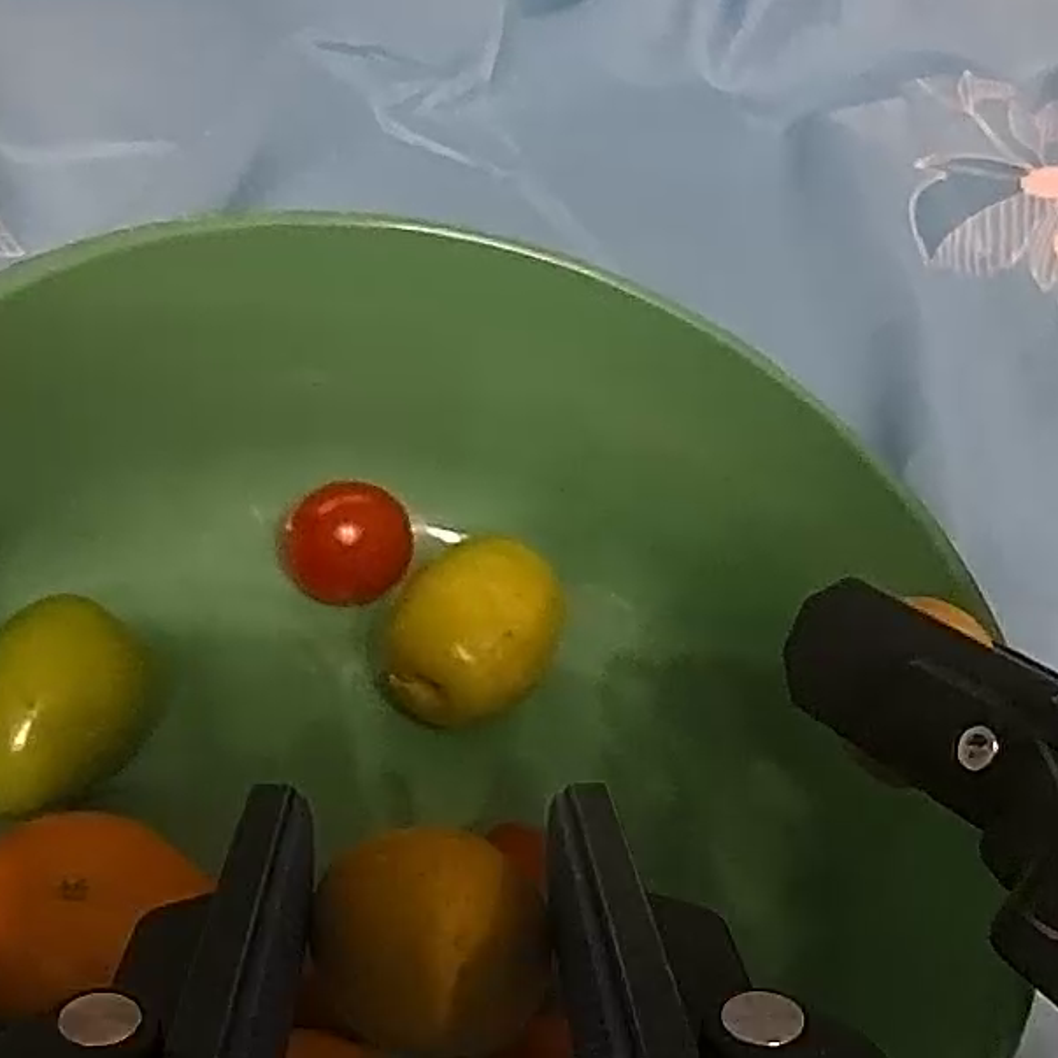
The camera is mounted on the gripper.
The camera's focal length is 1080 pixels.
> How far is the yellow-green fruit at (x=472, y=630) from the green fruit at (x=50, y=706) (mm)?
Looks like 82 millimetres.
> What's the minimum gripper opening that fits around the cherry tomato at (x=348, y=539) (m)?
I'd put it at 0.030 metres.
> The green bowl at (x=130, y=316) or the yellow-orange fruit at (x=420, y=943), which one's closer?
The yellow-orange fruit, I think.
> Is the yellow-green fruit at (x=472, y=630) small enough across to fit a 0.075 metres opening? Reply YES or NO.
YES.
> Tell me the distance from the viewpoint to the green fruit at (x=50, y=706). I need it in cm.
Looks like 18.2 centimetres.
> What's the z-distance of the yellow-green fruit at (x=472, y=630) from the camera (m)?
The depth is 0.213 metres.
